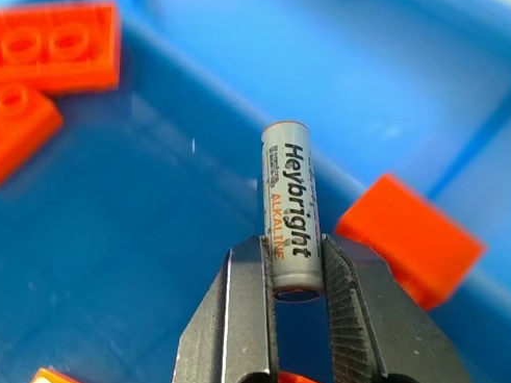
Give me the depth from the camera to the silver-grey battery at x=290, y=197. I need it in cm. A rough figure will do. 10 cm from the camera.
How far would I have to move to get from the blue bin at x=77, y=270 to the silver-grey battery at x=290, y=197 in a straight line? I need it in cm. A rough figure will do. Best guess: 6 cm.
